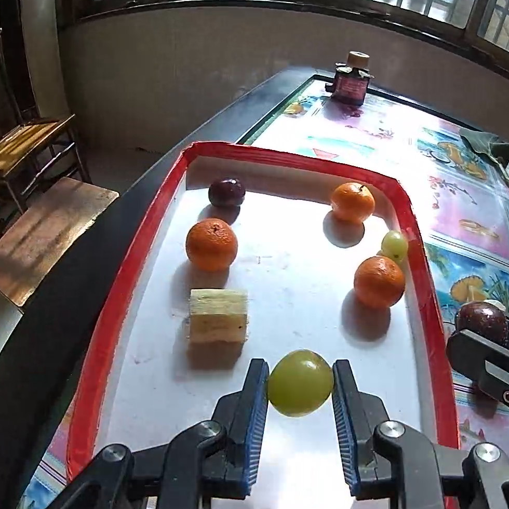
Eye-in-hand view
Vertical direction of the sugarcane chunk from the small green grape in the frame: down
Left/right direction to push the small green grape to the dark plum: left.
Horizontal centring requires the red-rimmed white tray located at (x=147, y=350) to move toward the right.
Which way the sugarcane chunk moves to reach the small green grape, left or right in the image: right.
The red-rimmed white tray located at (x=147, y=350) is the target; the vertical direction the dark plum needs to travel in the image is down.
